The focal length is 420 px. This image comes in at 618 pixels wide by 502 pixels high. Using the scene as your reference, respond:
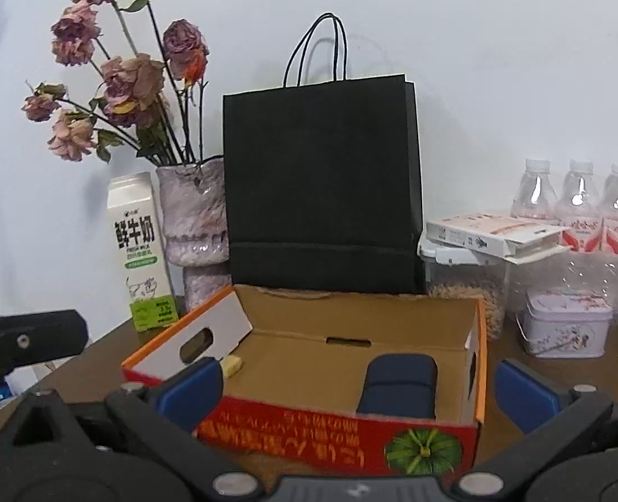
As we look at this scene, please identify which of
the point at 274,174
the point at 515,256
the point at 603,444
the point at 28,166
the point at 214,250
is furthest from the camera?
the point at 28,166

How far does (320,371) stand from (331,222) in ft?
0.59

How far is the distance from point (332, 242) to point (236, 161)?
16.9cm

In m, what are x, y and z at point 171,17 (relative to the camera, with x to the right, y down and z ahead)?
(-0.258, -0.415, 0.639)

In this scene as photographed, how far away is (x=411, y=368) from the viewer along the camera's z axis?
1.310 ft

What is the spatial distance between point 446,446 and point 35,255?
3.668 ft

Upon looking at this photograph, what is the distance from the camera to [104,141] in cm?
54.9

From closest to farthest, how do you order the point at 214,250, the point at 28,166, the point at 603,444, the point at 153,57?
1. the point at 603,444
2. the point at 214,250
3. the point at 153,57
4. the point at 28,166

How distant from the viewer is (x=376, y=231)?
49.1cm

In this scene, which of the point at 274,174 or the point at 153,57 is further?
the point at 153,57

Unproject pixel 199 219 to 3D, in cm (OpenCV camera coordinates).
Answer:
(-15.5, -4.5, 57.5)

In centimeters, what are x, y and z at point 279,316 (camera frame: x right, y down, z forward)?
(-4.0, 8.8, 55.8)

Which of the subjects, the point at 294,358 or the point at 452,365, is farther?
the point at 294,358

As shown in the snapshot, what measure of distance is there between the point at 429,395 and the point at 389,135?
281 mm

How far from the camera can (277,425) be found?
31.3 cm

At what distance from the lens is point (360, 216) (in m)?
0.50

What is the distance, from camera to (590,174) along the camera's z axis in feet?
1.48

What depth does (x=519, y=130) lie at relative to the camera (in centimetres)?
49.7

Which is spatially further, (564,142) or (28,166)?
(28,166)

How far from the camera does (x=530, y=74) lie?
46.9cm

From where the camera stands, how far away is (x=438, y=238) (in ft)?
1.63

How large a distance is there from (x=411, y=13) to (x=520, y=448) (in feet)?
1.92

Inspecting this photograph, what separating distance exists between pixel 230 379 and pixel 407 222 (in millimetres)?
276
